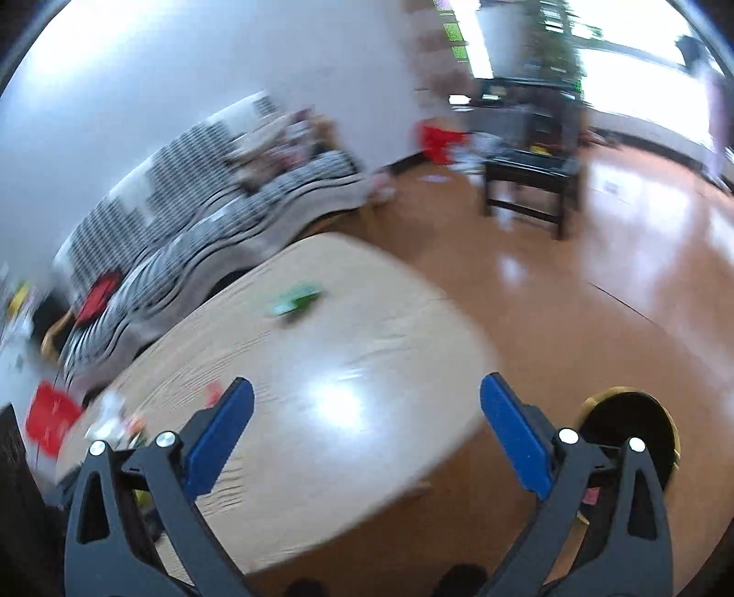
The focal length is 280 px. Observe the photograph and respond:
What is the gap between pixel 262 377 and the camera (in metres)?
0.347

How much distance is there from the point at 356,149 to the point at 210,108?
3.269 ft

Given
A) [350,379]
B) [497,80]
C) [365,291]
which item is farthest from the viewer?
[497,80]

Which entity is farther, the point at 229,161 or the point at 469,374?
the point at 229,161

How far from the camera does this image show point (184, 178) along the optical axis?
1.104 meters

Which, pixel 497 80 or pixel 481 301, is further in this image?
pixel 497 80

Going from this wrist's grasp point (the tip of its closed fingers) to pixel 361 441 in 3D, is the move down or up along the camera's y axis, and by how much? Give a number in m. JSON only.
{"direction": "down", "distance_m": 0.099}

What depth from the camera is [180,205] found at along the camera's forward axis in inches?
44.25

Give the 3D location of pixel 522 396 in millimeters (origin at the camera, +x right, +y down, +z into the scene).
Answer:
(403, 248, 627)

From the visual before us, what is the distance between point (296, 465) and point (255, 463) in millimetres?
55

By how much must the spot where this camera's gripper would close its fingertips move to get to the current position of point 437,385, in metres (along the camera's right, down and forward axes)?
(0.068, 0.047, 0.138)

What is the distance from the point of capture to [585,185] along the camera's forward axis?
3.883 ft

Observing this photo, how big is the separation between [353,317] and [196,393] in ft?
0.911

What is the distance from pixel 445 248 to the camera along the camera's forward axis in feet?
3.794

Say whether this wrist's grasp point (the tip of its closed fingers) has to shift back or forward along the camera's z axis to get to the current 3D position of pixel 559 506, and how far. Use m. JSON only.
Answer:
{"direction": "back", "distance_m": 0.090}

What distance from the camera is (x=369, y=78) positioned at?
148.3 cm

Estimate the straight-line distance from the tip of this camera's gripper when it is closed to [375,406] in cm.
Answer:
16.0

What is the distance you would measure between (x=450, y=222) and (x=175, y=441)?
136.7 centimetres

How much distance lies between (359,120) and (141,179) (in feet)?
4.593

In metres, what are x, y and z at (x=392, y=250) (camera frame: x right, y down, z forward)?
(0.110, -0.230, 1.265)

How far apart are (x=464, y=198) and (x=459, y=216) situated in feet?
0.684

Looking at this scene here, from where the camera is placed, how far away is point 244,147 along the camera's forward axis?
0.928m

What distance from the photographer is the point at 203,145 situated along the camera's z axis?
109.9 cm

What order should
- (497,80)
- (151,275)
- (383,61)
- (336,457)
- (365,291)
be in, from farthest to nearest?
(497,80) → (383,61) → (151,275) → (365,291) → (336,457)

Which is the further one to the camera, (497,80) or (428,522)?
(497,80)

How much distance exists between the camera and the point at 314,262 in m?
0.511

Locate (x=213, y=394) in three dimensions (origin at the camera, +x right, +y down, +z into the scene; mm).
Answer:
(-227, 137, 352)
